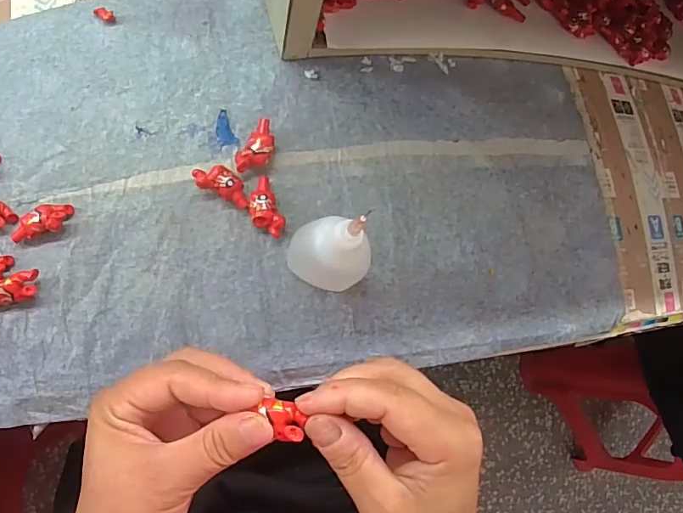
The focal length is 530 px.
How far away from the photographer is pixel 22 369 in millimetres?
276

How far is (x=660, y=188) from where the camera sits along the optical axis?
16.27 inches

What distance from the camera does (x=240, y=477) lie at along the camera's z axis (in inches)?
15.15

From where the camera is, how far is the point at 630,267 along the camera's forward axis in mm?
390

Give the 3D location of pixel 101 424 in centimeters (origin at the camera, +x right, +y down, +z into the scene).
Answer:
(-11.4, 8.0, 22.3)

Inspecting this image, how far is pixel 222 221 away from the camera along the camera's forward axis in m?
0.320

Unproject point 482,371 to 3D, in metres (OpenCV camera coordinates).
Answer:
(0.317, 0.232, 1.103)

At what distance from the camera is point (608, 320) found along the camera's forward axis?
0.374 m

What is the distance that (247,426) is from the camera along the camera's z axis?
22.2 centimetres

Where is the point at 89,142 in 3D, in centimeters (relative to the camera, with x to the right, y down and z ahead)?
(-16.0, -8.0, 31.2)

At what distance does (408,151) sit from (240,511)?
12.11 inches

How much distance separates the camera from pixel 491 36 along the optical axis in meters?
0.388

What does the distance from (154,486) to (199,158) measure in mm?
205

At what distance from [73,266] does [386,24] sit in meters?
0.278

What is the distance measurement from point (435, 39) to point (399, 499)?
12.41 inches

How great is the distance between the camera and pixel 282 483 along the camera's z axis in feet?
1.291
